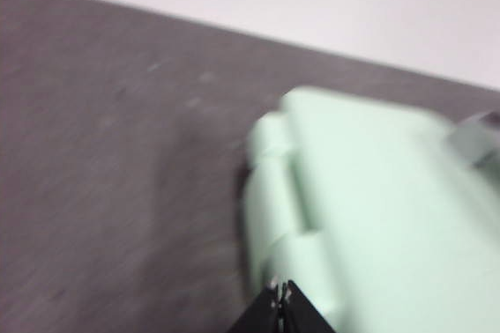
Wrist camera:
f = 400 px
How far are the gripper fingertips from the flat cover seen at [406, 252]? Give it in inches.
Answer: It's 4.6 in.
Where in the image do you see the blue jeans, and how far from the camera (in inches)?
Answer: I can't tell, because I don't see any blue jeans.
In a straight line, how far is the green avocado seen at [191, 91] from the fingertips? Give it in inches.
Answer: No green avocado in view, so I can't say.
